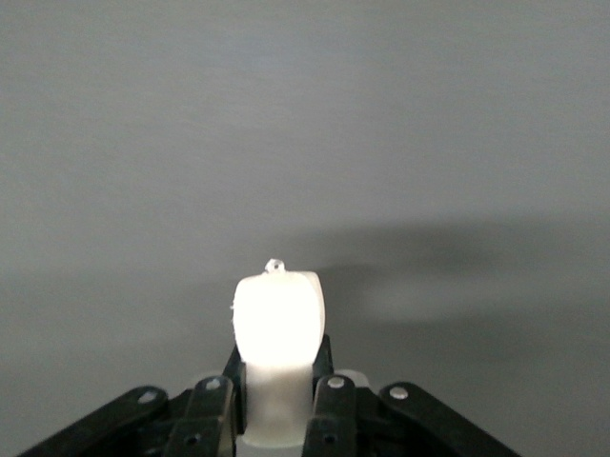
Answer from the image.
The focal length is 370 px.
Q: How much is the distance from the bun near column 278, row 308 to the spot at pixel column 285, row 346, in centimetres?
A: approx 1.3 centimetres
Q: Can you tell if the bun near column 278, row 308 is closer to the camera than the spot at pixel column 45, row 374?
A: Yes
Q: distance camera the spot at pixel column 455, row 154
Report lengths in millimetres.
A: The depth is 192 millimetres.
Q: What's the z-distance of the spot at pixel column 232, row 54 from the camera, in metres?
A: That's 0.189 metres.
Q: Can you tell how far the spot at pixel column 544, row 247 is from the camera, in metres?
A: It's about 0.197 metres away.
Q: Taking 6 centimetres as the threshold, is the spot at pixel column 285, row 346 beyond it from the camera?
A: Yes
